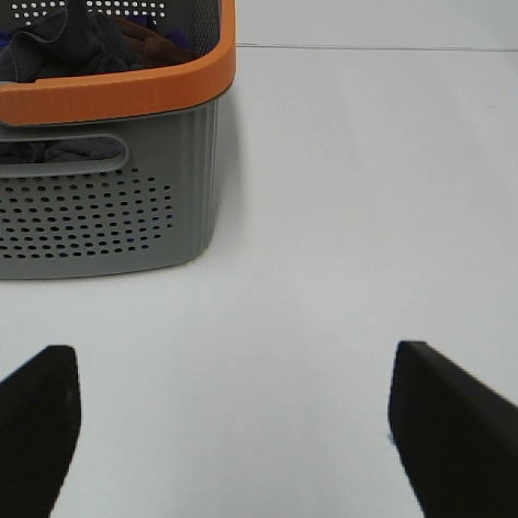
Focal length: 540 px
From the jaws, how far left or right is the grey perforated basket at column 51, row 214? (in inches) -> left: 4.9
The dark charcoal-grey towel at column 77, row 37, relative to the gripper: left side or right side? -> left
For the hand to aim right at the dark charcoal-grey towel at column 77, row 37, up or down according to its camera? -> up
